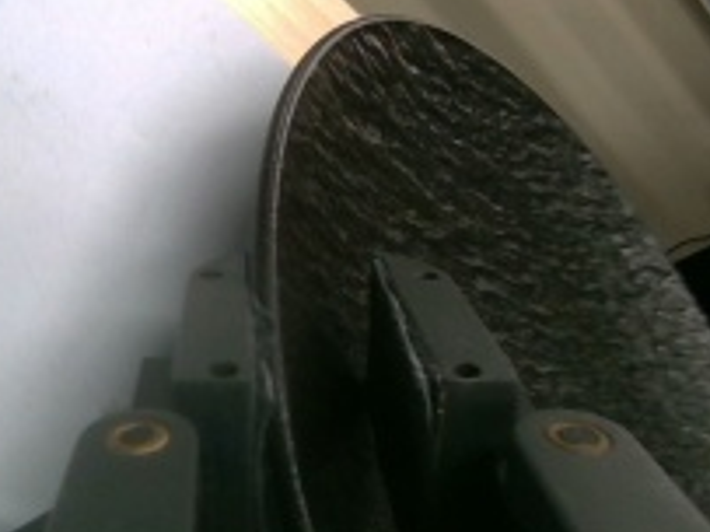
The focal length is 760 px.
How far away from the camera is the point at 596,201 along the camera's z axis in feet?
0.75

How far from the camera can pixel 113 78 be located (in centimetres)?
11.6

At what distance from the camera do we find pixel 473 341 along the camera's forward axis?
8.4 centimetres

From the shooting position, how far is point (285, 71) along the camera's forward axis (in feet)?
0.53

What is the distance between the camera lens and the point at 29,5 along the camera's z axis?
0.356 feet

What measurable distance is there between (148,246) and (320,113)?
3.5cm

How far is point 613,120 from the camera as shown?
1576 mm

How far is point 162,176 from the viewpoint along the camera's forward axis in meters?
0.12

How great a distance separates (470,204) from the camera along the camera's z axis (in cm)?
18.3

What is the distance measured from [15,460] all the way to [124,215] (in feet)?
0.13

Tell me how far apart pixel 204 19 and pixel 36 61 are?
4.7 centimetres

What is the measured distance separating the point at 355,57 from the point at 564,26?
1.36 meters

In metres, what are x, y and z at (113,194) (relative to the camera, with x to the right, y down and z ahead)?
(-0.034, -0.010, 0.105)

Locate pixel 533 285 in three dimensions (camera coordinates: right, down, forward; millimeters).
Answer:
(44, 5, 201)

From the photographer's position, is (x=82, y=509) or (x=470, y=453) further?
(x=470, y=453)

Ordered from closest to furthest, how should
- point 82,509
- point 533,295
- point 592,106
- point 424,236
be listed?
point 82,509, point 424,236, point 533,295, point 592,106

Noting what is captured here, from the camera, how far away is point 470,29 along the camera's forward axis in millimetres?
1393

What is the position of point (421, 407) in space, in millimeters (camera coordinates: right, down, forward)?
(6, 14, 78)

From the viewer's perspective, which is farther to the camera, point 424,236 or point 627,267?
point 627,267

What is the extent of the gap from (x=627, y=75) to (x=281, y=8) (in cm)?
139.8

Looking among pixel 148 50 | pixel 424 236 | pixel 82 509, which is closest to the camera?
pixel 82 509

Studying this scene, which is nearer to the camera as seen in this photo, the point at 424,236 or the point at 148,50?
the point at 148,50

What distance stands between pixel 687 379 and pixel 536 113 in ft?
0.29
